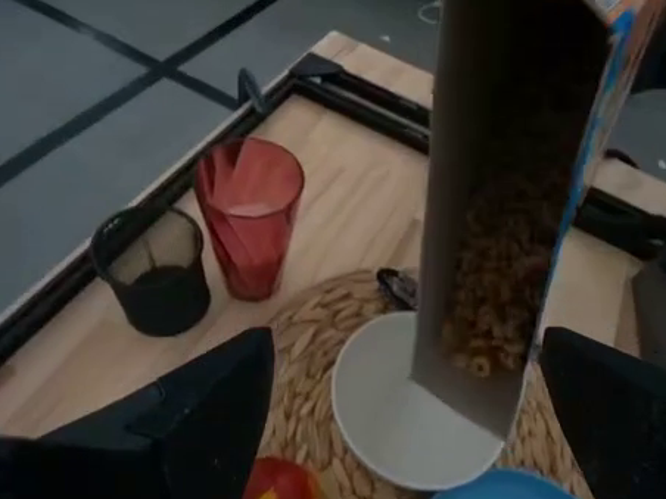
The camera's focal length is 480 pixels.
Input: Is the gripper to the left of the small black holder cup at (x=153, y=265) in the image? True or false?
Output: false
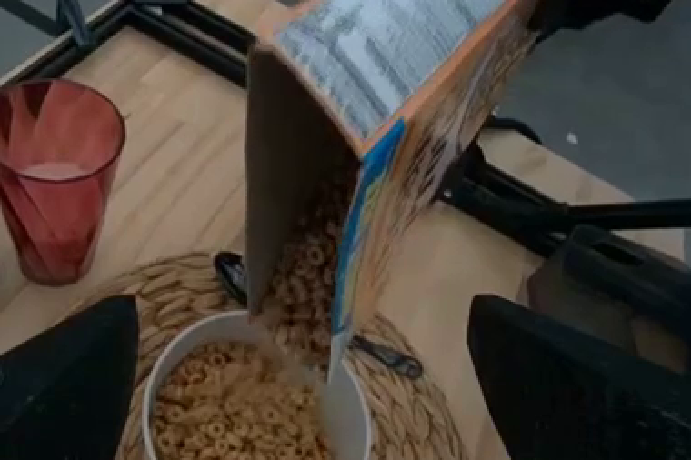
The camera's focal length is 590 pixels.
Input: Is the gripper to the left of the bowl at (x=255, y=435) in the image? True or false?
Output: false
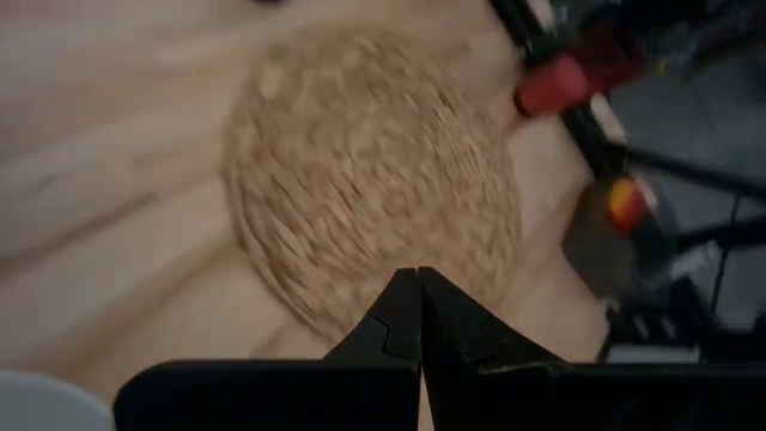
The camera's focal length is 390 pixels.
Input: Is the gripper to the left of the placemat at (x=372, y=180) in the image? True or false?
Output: false
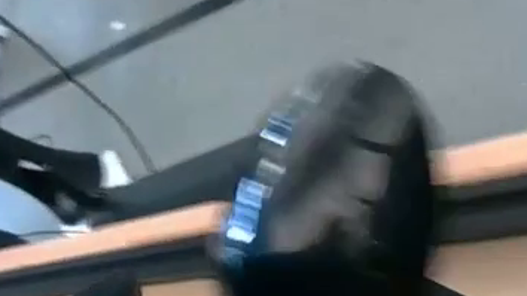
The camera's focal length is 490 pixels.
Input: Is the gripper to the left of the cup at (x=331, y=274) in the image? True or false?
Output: true
